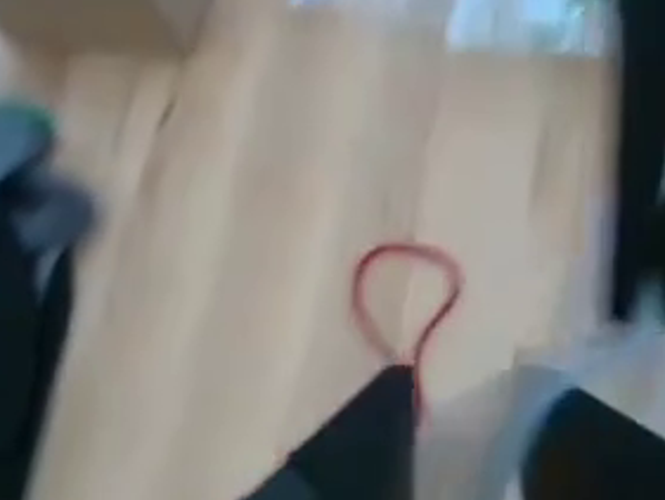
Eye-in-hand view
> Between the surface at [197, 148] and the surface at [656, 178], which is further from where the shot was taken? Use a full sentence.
Of the surface at [656, 178] and the surface at [197, 148], the more distant from the viewpoint is the surface at [197, 148].
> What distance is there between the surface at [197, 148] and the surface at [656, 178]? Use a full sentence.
From the surface at [197, 148] to the surface at [656, 178] it is 27.3 cm.
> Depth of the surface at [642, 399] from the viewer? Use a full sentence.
The surface at [642, 399] appears at a camera distance of 26.3 cm.
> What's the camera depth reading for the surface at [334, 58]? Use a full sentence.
In this image, the depth of the surface at [334, 58] is roughly 36.0 cm.
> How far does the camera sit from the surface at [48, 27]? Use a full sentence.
From the look of it, the surface at [48, 27] is 38.5 cm from the camera.
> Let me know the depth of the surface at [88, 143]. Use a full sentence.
The z-distance from the camera to the surface at [88, 143] is 37.3 cm.
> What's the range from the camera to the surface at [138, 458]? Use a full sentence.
The z-distance from the camera to the surface at [138, 458] is 30.1 cm.
